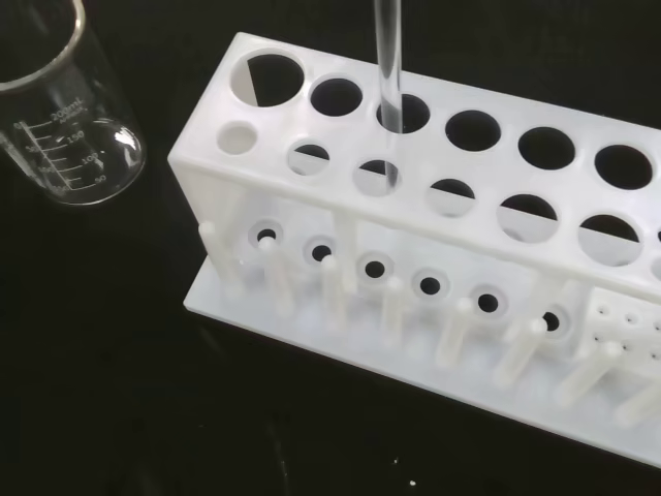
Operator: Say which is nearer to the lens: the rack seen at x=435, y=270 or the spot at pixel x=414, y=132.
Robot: The spot at pixel x=414, y=132
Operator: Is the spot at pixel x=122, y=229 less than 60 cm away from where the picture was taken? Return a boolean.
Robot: True
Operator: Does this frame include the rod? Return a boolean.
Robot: True
